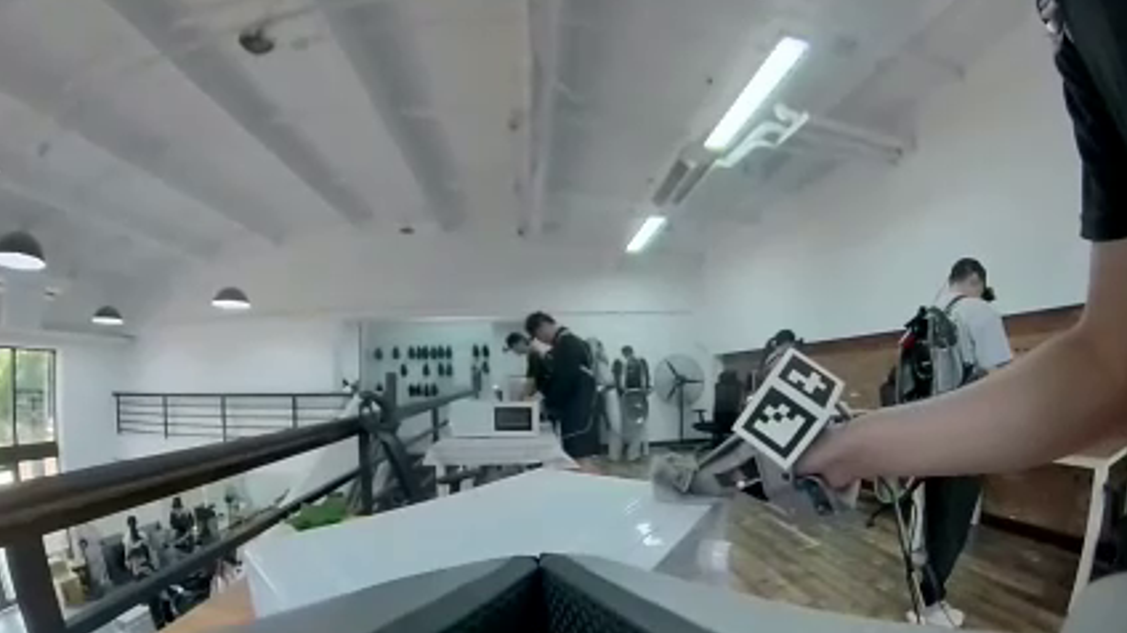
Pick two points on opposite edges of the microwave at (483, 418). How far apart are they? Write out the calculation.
Real size ≈ 62.5 cm
Endpoints: (450, 418), (538, 418)
Size in pixels = 538 - 450 = 88 px
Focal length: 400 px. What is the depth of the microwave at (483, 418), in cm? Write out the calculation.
Depth = focal length × real size / size in pixels = 400 × 62.5 / 88 = 284.1 cm
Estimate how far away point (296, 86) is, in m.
2.90
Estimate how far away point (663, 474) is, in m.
0.46
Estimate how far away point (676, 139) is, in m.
3.70
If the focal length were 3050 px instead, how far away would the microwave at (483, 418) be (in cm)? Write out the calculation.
Depth = focal length × real size / size in pixels = 3050 × 62.5 / 88 = 2166.2 cm
